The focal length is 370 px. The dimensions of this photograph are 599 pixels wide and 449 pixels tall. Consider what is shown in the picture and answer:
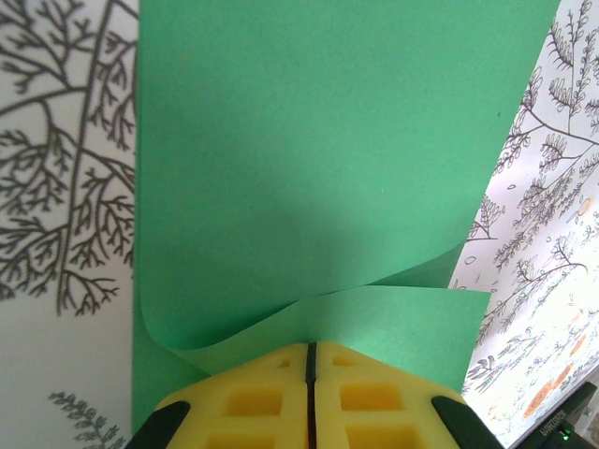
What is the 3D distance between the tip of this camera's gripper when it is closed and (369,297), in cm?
2.2

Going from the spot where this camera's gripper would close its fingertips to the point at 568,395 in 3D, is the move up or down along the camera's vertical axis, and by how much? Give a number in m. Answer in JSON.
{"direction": "down", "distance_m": 0.147}

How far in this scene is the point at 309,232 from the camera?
0.252ft

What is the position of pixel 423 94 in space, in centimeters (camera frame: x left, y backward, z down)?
(-2.6, -7.9, -2.8)

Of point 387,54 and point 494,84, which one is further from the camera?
point 494,84

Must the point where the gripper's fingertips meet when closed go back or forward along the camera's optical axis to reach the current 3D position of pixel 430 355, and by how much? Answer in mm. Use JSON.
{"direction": "forward", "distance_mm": 22}

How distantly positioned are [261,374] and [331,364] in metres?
0.01

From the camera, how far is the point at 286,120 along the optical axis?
0.206ft

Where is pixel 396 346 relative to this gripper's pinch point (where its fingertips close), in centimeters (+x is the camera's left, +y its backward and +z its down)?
(-2.6, -1.6, 0.2)

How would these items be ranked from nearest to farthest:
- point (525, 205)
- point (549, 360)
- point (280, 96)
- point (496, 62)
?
1. point (280, 96)
2. point (496, 62)
3. point (525, 205)
4. point (549, 360)

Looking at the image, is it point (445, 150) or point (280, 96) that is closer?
point (280, 96)

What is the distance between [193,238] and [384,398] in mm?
46

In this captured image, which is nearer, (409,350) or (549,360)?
(409,350)

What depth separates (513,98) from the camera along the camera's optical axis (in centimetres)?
9.8

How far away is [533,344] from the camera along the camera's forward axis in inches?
8.51

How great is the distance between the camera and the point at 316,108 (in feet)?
0.21

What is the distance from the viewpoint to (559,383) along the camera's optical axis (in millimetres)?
323

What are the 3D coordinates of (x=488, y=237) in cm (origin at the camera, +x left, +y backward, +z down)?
(-6.3, -12.4, 0.4)

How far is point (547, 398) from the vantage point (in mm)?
321

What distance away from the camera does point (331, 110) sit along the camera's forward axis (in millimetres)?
67

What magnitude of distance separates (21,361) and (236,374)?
36 millimetres

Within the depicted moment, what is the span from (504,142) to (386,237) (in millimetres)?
48

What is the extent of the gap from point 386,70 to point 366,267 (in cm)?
4.6

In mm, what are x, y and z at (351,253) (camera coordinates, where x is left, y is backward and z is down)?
(-12, -87, 7)

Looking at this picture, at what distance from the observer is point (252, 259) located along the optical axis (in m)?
0.07

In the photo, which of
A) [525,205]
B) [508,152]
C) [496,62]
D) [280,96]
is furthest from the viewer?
[525,205]

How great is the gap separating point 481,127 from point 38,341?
10.5 cm
